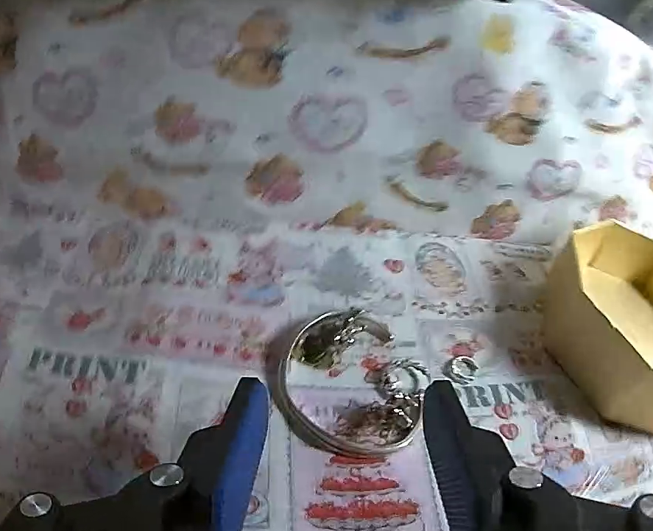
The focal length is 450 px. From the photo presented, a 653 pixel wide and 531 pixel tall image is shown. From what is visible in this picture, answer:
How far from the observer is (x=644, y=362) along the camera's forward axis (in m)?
0.154

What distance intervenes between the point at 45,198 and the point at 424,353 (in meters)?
0.221

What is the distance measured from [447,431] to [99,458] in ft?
0.398

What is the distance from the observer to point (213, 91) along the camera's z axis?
190mm

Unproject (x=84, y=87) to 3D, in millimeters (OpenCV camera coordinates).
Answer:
(-114, -84, 179)

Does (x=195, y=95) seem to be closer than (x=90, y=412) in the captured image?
No

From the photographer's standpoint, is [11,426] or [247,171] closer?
[11,426]

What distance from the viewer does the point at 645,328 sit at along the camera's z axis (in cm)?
22.4

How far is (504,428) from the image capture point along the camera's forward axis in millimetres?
172

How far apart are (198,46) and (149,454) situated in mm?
164

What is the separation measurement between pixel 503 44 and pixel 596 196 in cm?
12.4

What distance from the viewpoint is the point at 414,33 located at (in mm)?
175

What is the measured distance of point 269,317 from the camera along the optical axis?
7.83 inches

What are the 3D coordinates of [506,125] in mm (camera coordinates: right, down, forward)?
(91, -71, 208)

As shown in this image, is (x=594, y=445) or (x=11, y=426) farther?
(x=594, y=445)

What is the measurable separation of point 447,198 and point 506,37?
0.317ft

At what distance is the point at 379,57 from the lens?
18.4cm

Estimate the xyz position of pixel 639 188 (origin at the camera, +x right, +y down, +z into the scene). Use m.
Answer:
(0.202, -0.051, 0.239)

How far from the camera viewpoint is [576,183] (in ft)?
0.773

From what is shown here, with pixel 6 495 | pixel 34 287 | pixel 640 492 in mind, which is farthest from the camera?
pixel 34 287

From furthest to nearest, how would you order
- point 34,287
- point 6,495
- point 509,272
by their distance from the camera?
point 509,272 > point 34,287 > point 6,495

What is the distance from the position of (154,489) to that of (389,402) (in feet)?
0.405

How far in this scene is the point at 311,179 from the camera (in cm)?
23.1
